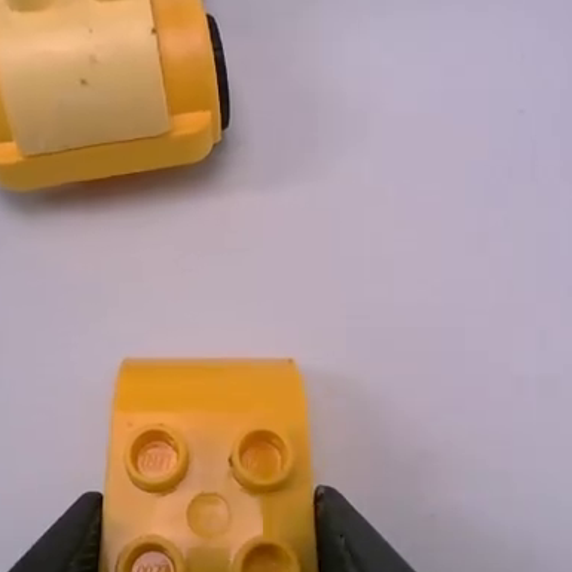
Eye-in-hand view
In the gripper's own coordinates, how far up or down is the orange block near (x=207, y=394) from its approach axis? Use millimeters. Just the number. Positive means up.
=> 21
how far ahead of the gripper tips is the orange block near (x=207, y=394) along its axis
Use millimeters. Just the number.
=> 7
